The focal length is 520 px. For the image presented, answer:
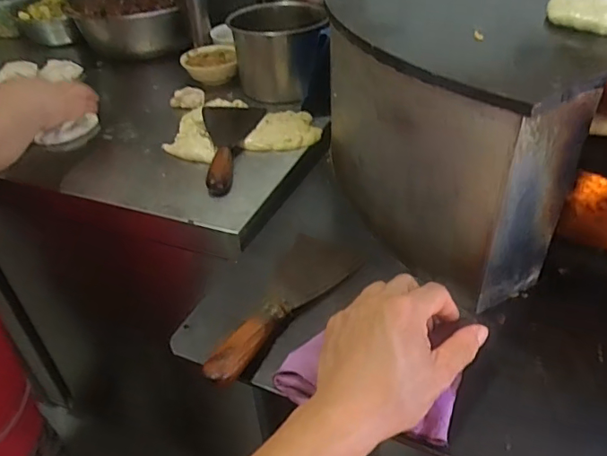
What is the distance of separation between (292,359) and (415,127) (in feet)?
0.667

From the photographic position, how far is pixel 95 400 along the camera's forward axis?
1078 millimetres

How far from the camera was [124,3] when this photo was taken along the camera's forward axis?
0.958 metres

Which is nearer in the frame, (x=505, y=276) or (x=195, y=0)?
(x=505, y=276)

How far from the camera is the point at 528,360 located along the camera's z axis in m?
0.407

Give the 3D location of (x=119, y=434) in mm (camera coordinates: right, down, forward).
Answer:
(-405, 454, 1142)

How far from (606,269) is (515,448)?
209 millimetres

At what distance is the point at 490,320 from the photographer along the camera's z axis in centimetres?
44.1

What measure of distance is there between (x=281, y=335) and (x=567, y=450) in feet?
0.746

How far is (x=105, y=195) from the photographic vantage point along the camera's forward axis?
0.588 meters

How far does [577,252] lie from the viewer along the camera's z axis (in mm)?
486

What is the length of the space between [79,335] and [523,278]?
2.740ft

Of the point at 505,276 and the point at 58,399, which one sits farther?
the point at 58,399

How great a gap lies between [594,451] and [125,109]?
87.4 centimetres

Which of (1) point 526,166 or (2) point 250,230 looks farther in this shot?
(2) point 250,230

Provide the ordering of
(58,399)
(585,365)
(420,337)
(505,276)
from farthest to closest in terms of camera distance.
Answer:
1. (58,399)
2. (505,276)
3. (585,365)
4. (420,337)

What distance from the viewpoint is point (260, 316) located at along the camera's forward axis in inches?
17.26

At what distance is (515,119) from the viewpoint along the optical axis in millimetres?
342

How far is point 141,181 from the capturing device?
605mm

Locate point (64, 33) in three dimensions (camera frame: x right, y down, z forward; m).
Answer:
(-0.463, -0.376, 1.016)

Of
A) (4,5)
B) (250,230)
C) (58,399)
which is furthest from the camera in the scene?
(4,5)

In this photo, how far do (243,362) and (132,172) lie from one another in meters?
0.317

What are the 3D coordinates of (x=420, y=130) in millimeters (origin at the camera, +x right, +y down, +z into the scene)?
(90, -75, 403)
